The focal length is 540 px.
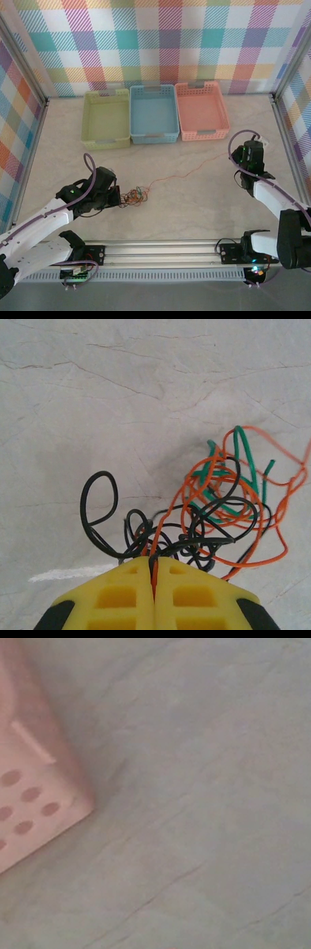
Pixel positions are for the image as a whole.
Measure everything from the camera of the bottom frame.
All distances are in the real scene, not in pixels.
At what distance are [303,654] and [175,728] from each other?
7.1 centimetres

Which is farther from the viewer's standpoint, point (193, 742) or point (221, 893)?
point (193, 742)

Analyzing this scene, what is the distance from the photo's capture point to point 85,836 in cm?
25.3

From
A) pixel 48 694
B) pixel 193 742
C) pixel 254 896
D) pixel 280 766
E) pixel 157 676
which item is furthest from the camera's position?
pixel 48 694

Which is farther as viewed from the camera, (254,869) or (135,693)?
(135,693)

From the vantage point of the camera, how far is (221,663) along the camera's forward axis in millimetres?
271

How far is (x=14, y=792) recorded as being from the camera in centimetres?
21.4

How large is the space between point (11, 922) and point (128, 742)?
0.10m

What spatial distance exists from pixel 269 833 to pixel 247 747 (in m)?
0.04

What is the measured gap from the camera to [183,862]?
227 mm

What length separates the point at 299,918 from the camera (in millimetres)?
199

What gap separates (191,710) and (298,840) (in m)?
0.09

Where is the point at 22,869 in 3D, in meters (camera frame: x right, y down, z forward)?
(-0.063, 0.036, 0.258)

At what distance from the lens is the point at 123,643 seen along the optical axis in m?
0.31

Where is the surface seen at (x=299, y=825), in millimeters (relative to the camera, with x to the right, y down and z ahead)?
(58, 13, 215)

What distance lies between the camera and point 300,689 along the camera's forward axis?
0.25 m

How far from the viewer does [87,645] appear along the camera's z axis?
12.46 inches

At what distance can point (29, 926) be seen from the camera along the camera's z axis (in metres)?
0.24

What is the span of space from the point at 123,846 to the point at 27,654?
0.16m

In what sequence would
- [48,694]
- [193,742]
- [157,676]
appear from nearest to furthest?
[193,742] < [157,676] < [48,694]

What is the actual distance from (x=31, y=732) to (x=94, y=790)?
0.07 m

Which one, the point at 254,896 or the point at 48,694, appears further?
the point at 48,694

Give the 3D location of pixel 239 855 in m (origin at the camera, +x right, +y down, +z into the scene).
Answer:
(0.034, 0.025, 0.219)
